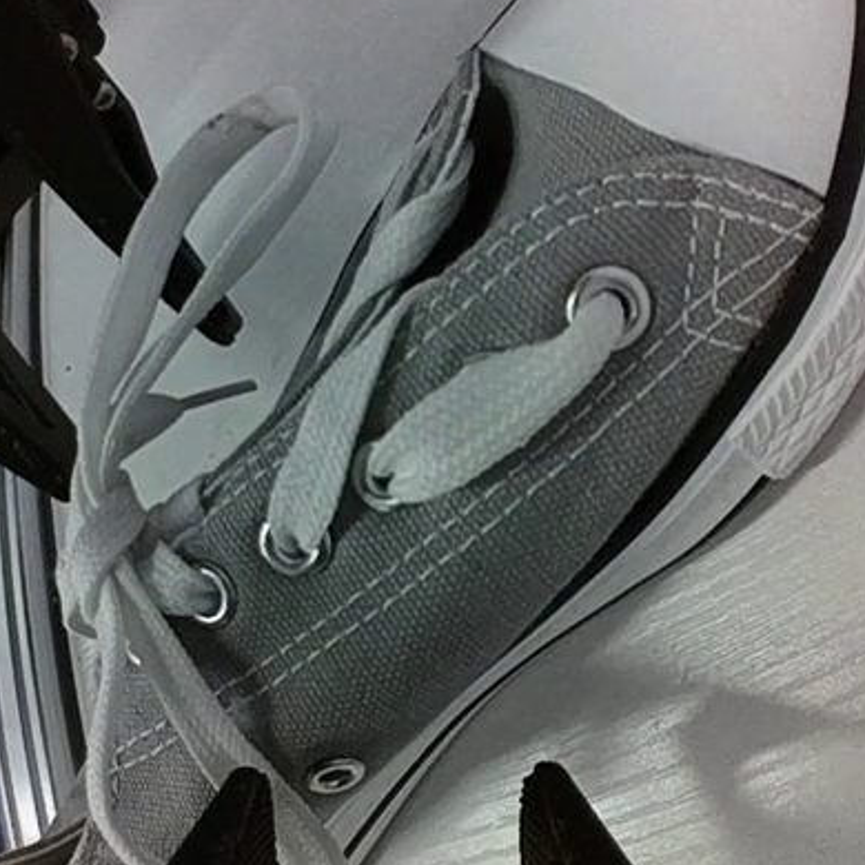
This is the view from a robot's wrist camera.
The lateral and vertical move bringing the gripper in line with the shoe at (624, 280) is 2.3 centimetres to the right and 6.4 centimetres up.
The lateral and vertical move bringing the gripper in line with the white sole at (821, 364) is 5.1 centimetres to the right and 5.5 centimetres up.
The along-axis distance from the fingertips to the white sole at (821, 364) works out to 1.8 centimetres.
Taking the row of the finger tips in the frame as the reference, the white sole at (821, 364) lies above it.
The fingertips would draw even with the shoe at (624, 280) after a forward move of 1.9 centimetres.
